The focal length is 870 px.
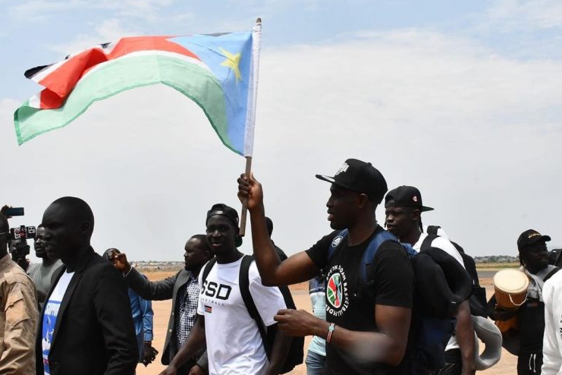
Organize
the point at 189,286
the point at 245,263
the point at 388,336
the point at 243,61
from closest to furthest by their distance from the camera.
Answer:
the point at 388,336, the point at 243,61, the point at 245,263, the point at 189,286

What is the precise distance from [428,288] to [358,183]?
2.16 ft

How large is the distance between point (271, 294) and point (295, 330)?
5.38 ft

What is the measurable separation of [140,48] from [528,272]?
3.91 m

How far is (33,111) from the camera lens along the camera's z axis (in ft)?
16.1

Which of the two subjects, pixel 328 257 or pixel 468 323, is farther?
pixel 468 323

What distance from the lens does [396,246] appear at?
4425mm

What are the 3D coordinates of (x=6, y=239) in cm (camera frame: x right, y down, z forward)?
(-190, 36, 612)

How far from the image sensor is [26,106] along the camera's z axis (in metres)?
4.91

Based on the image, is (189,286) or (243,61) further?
(189,286)

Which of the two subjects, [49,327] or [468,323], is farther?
[468,323]

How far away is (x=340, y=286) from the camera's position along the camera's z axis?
447cm

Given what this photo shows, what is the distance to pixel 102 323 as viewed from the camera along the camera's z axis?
455cm

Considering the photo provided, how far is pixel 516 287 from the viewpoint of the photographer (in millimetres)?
6811

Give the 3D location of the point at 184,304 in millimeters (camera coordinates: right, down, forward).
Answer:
(-817, 995, 7414)

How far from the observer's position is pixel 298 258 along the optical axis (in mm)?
4829

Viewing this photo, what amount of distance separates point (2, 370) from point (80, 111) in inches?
72.4

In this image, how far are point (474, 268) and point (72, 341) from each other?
319 cm

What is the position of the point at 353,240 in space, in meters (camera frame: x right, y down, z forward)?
(0.38, 0.28, 4.59)

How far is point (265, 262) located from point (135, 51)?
1.42 m

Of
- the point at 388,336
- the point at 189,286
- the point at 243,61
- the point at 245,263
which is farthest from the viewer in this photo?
the point at 189,286

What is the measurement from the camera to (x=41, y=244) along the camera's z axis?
831cm

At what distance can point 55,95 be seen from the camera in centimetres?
494
